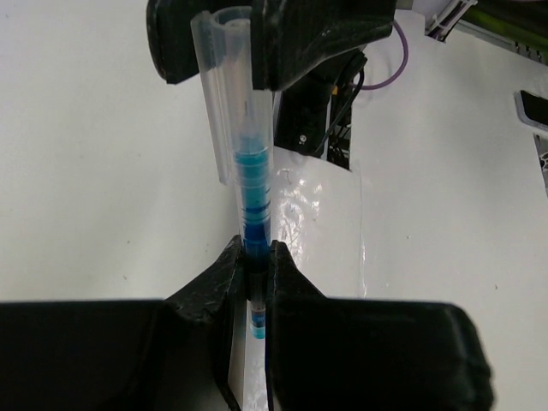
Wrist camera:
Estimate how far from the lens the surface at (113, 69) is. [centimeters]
approx. 43.3 centimeters
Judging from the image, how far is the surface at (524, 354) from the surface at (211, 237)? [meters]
approx. 0.448 meters
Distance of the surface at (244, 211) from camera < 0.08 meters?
nope
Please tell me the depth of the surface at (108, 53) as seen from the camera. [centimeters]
approx. 43.9 centimeters
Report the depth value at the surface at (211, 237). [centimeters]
approx. 38.9 centimeters
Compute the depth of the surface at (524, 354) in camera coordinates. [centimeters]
approx. 45.2 centimeters
